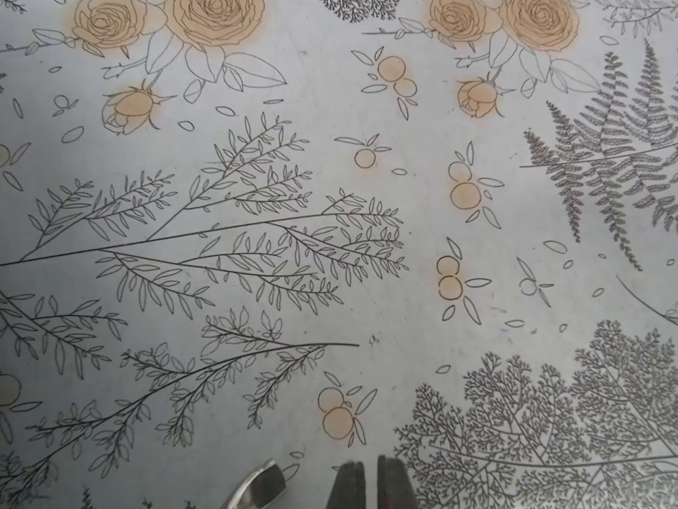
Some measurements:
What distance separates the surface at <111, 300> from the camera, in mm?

Estimated at 122 millimeters.

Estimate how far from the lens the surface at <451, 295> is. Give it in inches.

5.0 inches.

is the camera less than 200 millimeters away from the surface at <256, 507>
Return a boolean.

True

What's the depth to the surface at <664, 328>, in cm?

That's 12.6 centimeters.

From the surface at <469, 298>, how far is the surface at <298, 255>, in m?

Around 0.064 meters.

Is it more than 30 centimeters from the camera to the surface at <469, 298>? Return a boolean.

False

